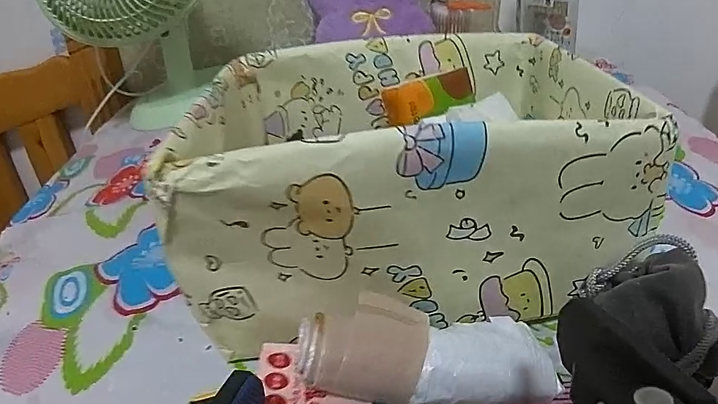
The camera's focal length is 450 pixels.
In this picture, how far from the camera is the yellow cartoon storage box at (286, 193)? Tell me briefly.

Estimated at 13.4 cm.

